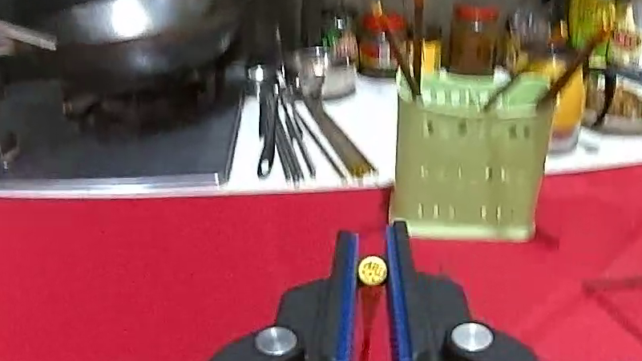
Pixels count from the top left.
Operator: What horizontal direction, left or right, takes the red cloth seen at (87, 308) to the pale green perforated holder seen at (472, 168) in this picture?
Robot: Right.
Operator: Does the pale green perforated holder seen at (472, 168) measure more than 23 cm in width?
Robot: No.
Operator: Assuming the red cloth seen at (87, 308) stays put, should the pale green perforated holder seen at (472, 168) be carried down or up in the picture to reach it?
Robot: Down.
